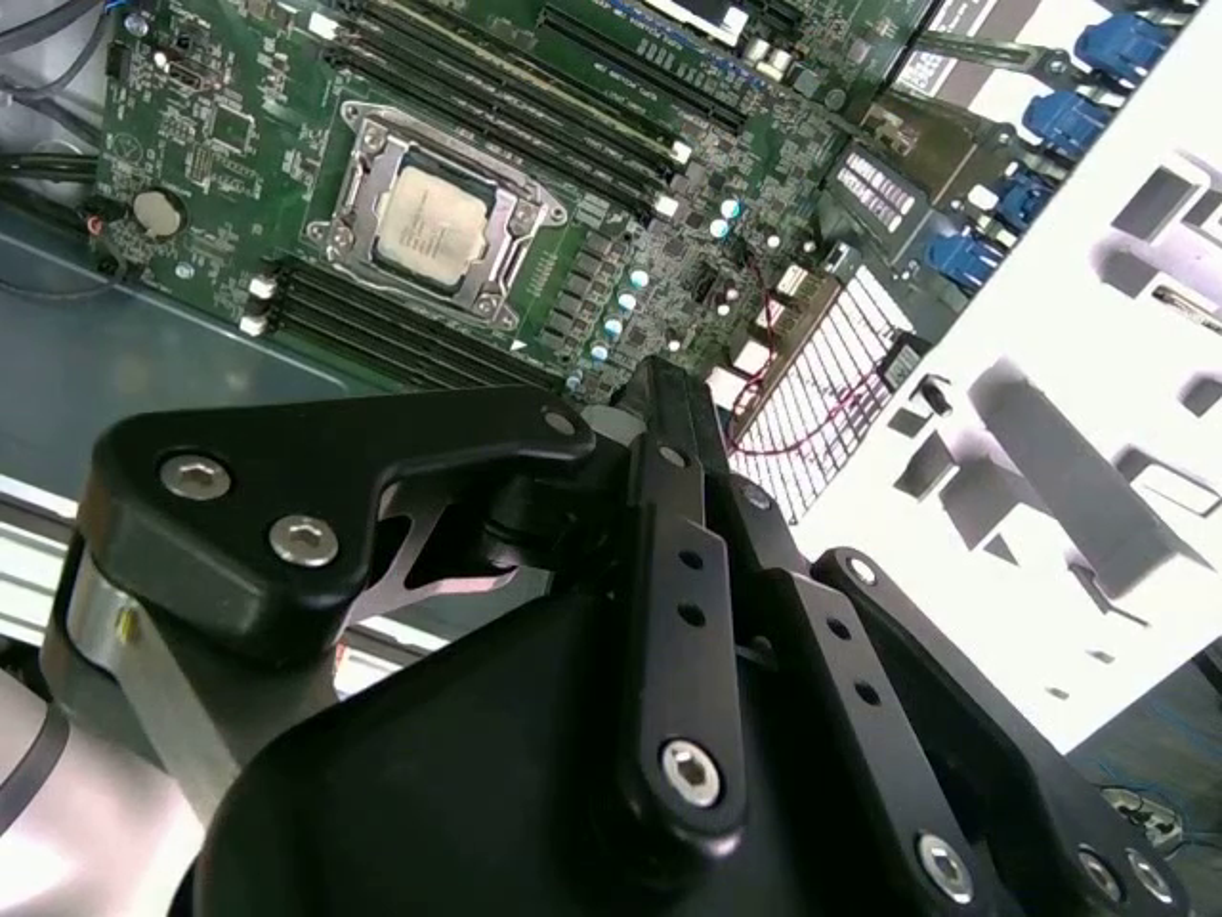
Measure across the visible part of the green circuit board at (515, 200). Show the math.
True size ≈ 31.5 cm
Endpoints: (109, 200), (816, 200)
Apparent size = 816 − 109 = 707 px
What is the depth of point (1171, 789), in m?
1.82
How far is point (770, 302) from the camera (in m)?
0.34
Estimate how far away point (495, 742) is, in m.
0.07
